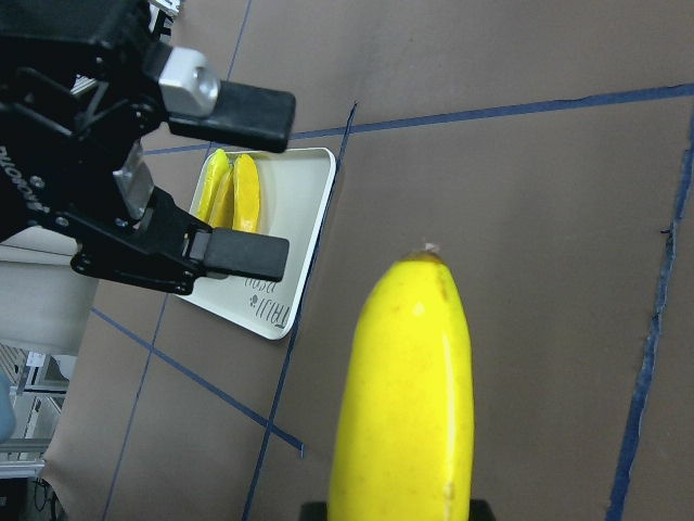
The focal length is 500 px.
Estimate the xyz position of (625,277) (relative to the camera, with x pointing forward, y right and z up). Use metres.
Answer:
(0.379, 0.210, -0.014)

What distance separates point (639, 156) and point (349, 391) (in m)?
0.361

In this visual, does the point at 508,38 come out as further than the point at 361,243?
No

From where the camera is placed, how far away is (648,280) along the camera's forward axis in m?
0.367

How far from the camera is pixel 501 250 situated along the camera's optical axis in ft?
1.511

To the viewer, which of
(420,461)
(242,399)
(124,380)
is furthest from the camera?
(124,380)

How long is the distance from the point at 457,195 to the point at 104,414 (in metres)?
0.878

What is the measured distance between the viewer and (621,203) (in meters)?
0.394

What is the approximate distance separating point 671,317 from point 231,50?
91.6cm

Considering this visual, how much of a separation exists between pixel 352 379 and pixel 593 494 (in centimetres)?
31.2

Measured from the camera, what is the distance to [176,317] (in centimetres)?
89.4

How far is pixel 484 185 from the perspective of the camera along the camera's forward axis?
0.492m

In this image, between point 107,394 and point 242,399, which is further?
point 107,394

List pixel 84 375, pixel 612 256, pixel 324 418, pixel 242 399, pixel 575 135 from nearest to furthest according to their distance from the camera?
pixel 612 256 → pixel 575 135 → pixel 324 418 → pixel 242 399 → pixel 84 375

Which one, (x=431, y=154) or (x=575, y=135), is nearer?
(x=575, y=135)

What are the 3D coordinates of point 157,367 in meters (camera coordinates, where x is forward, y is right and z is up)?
(0.897, -0.341, -0.194)

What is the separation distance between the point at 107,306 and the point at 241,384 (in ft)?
1.992

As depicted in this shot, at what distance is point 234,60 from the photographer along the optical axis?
979 millimetres

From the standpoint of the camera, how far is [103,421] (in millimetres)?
1015

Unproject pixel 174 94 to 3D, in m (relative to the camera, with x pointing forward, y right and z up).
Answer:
(0.200, -0.069, 0.065)

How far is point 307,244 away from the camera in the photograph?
0.668 m

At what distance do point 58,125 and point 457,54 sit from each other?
0.457m

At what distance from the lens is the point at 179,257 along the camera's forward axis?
291mm
